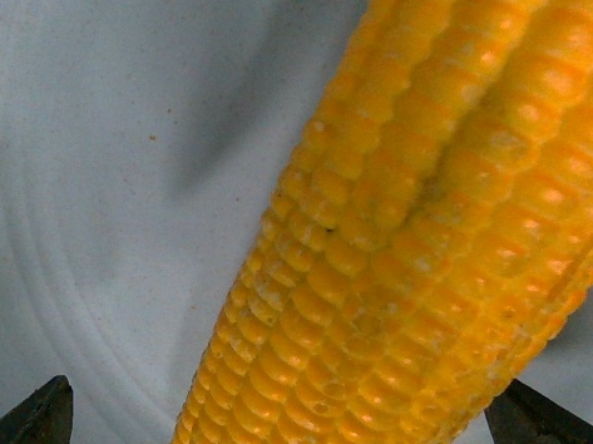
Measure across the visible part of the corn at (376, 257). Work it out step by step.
Actual span ≈ 4.5 cm
Opposite edges: (270, 205), (546, 341)
Apparent span = √((546 - 270)² + (341 - 205)²) = 308 px
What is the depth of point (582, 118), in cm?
5.5
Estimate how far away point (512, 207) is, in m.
0.06
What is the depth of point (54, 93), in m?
0.13
